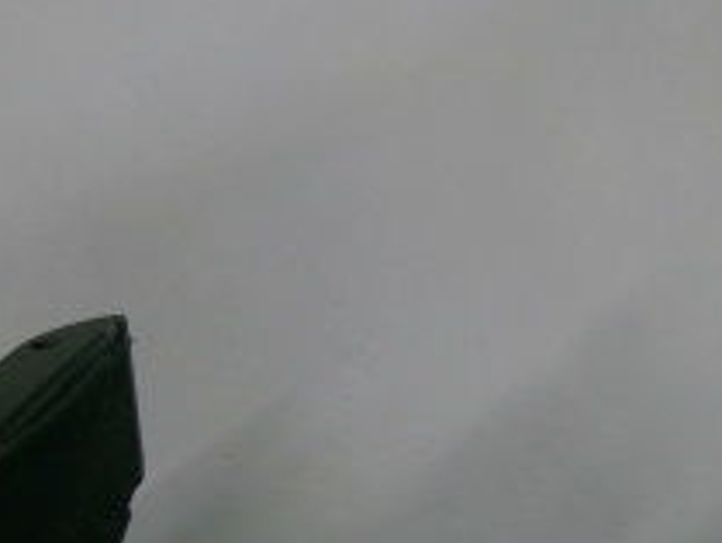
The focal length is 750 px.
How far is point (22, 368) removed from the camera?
7.7 centimetres

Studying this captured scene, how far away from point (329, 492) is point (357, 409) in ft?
0.048

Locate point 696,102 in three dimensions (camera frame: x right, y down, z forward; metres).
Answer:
(0.074, -0.037, 0.163)

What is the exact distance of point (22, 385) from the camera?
0.073 m

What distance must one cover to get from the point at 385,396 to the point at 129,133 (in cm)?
7.8

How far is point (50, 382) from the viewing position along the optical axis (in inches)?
2.93

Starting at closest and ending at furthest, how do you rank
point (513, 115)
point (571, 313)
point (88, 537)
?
point (88, 537) → point (571, 313) → point (513, 115)

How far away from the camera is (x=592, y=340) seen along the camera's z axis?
132 mm

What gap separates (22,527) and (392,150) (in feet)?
0.352

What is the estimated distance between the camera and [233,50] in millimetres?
171

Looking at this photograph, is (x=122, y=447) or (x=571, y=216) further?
(x=571, y=216)

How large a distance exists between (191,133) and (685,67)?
0.111 m

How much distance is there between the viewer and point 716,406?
0.125 meters

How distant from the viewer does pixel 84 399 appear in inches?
3.07

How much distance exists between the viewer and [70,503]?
0.246ft

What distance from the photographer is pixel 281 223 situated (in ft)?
0.479

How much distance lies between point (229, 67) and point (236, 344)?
0.068 meters

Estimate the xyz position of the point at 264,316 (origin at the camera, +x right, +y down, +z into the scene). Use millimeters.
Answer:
(-17, 8, 135)

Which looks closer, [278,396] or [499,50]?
[278,396]

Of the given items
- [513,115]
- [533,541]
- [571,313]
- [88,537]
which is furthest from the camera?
[513,115]

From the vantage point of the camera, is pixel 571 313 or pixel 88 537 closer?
pixel 88 537

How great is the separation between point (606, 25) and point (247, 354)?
0.115 m

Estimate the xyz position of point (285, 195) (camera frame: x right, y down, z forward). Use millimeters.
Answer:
(-15, -15, 150)
